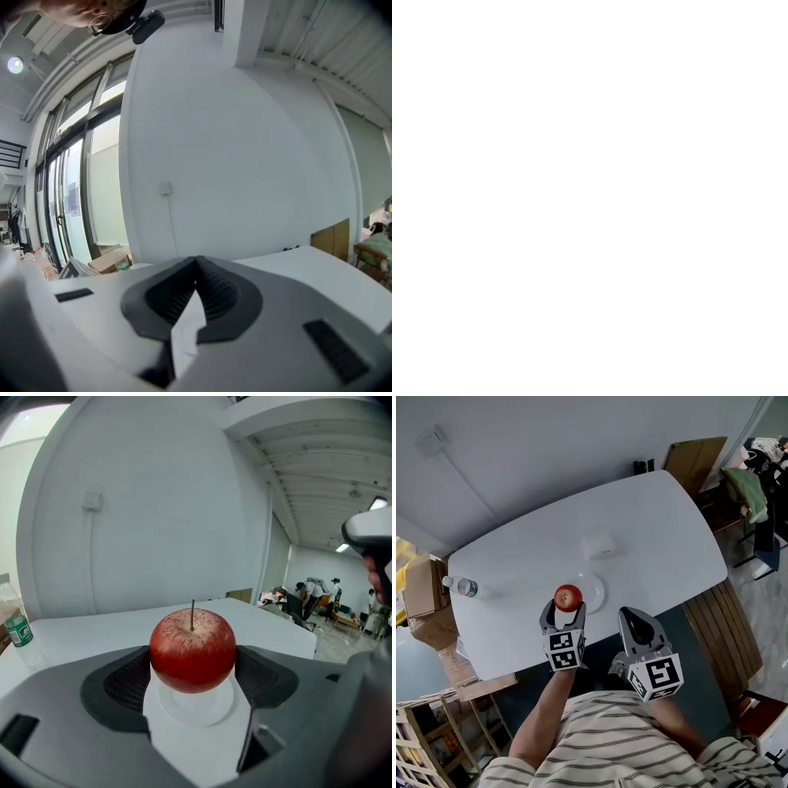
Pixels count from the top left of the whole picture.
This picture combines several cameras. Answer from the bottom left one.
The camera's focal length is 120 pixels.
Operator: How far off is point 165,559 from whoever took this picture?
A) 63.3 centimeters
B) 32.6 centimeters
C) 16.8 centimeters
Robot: A) 63.3 centimeters
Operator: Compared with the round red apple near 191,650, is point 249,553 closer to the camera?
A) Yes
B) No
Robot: B) No
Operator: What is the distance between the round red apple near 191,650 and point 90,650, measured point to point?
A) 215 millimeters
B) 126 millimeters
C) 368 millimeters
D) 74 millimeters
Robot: C) 368 millimeters
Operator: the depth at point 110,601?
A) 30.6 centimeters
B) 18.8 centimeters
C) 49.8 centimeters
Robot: C) 49.8 centimeters
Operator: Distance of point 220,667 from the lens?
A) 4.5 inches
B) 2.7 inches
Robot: B) 2.7 inches
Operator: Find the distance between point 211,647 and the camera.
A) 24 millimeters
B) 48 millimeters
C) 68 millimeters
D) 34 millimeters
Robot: C) 68 millimeters
